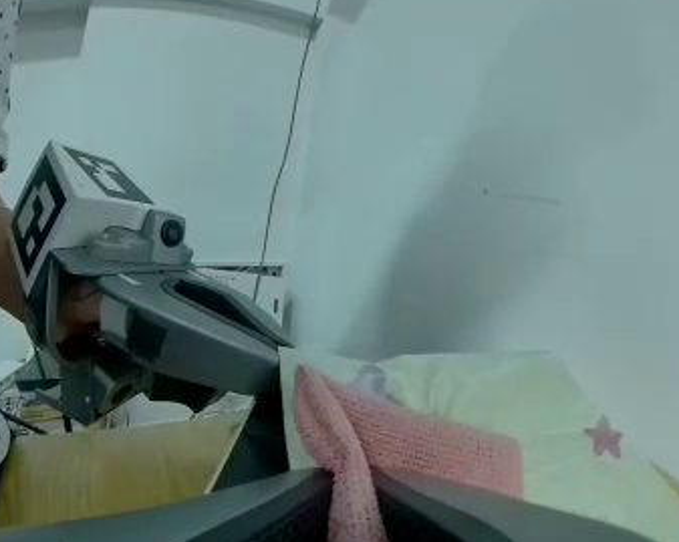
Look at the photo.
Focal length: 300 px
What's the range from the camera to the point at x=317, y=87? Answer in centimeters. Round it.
92 cm
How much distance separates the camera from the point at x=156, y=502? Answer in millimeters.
150 mm
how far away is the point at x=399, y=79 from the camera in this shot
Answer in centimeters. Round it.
66 cm
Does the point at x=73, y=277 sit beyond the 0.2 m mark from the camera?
No
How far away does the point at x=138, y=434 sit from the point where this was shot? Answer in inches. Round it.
8 in
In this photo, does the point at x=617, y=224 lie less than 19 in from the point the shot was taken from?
Yes
